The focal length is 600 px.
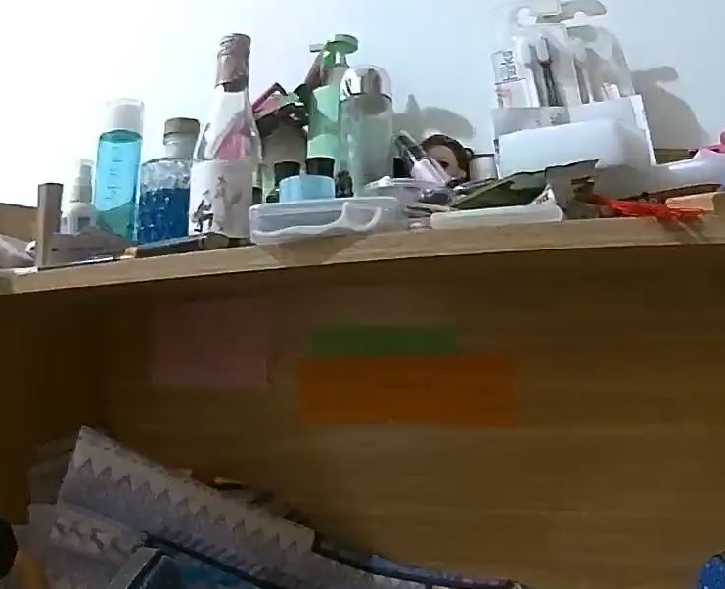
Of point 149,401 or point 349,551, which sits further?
point 149,401

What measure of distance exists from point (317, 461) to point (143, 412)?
221mm

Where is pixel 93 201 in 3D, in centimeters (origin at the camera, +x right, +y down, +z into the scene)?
(-24.9, -9.3, 52.0)

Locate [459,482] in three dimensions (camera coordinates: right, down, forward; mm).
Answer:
(86, 169, 522)

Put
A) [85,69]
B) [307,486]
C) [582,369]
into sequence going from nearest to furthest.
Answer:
[582,369] → [307,486] → [85,69]

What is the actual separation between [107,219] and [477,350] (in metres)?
0.358

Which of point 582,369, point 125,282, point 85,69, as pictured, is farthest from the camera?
point 85,69

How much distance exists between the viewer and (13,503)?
50.9cm

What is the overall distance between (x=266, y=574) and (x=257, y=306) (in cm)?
25.6

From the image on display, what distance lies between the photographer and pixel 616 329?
0.479m

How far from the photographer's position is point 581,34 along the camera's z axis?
461 millimetres

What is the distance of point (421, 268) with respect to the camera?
382mm

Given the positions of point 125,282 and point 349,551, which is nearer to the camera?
point 125,282

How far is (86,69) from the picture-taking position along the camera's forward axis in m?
0.723

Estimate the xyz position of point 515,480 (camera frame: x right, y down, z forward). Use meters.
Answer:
(0.134, 0.163, 0.504)

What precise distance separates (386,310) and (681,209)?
313 millimetres

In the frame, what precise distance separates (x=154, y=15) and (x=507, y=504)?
0.701m

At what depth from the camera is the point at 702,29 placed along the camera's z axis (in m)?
0.473

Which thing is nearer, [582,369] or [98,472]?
[98,472]

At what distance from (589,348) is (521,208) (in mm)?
227

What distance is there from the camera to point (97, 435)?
1.479 feet

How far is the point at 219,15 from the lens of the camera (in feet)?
2.135

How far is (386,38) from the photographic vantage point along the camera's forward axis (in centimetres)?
57.9
